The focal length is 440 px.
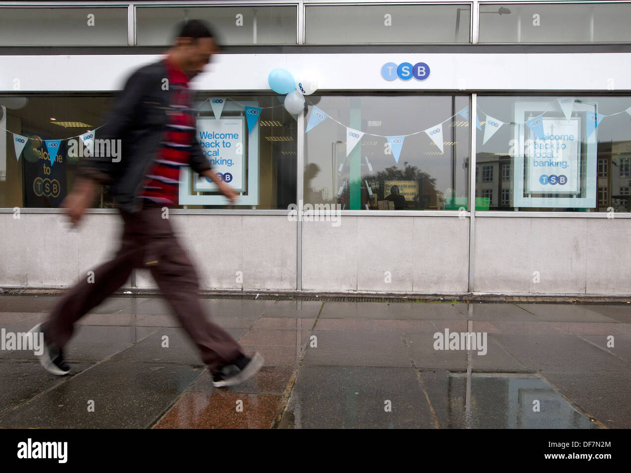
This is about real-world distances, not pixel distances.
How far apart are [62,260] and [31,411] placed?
15.6ft

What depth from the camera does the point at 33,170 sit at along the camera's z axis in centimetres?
676

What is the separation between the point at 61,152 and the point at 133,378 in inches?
202

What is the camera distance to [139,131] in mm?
2446

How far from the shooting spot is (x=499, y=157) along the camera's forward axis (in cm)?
634

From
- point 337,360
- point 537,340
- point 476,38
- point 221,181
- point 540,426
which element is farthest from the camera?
point 476,38

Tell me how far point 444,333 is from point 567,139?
3.87 meters

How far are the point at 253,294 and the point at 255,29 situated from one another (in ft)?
12.6

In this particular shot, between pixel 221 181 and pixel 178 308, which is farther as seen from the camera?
pixel 221 181

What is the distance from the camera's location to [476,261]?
6237mm

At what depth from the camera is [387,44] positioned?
6.07 m

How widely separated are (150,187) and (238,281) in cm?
408

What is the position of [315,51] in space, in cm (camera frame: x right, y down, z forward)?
(-1, -260, 613)

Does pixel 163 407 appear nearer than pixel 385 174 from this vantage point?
Yes

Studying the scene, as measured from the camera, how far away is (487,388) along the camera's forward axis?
9.39 ft

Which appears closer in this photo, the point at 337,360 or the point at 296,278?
the point at 337,360

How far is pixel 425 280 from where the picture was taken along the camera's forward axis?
6270 mm

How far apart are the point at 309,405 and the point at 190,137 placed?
1749 millimetres

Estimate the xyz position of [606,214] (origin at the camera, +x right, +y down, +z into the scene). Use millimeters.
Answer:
(4111, -303, 6169)

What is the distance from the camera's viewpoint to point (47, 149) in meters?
6.73

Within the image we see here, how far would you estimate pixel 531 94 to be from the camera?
20.3 feet

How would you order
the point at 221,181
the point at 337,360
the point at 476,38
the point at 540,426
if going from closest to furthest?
1. the point at 540,426
2. the point at 221,181
3. the point at 337,360
4. the point at 476,38

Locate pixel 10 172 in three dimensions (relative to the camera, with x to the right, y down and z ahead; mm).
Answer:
(-4758, -999, 6794)
